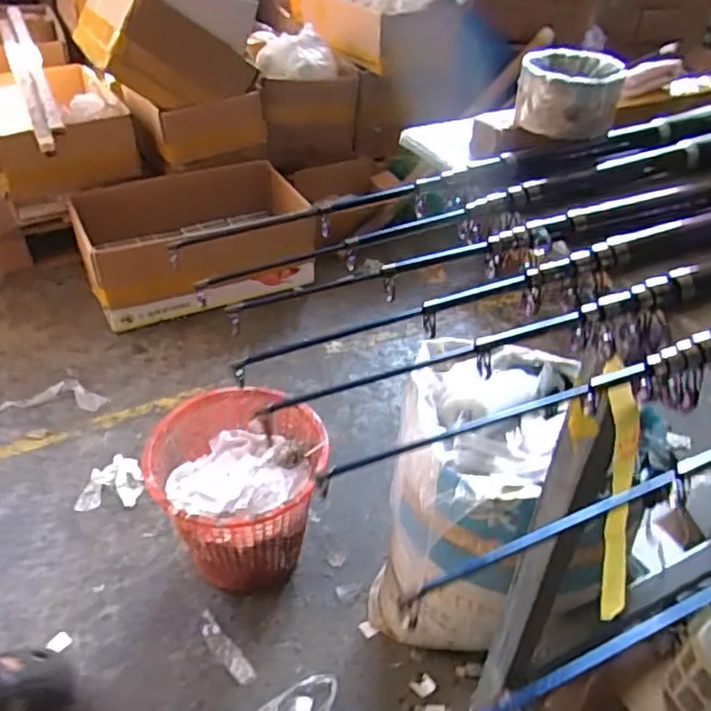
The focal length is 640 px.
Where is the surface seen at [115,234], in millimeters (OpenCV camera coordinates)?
(-668, -336, 1785)

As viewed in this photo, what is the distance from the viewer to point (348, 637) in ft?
3.41

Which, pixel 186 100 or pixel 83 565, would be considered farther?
pixel 186 100

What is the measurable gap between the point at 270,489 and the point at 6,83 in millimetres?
1457

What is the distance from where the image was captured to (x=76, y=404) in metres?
1.44

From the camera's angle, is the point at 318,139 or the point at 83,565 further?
the point at 318,139

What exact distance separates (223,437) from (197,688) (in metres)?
0.40

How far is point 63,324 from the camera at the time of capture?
1.65 meters

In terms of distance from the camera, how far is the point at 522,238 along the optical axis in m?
0.42

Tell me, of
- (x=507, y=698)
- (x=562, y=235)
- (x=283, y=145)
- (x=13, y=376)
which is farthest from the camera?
(x=283, y=145)

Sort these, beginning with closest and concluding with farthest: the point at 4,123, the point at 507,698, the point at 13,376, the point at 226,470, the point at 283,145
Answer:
the point at 507,698
the point at 226,470
the point at 13,376
the point at 4,123
the point at 283,145

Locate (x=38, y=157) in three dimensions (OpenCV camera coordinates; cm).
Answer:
(-79.6, -49.6, 161.0)

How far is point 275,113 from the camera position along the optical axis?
1.81 meters

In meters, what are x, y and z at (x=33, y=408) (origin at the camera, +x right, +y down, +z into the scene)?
(-0.720, 0.119, 1.435)

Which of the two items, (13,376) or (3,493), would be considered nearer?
(3,493)

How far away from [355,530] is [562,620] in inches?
17.18

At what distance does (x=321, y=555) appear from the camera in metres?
1.16

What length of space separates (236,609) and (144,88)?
1.30m

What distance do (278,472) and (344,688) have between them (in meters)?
0.34

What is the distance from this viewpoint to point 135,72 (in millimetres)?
1632

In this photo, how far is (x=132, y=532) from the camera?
1.19 metres

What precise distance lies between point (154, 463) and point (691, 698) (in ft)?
2.69

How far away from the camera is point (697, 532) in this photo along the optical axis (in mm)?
1077
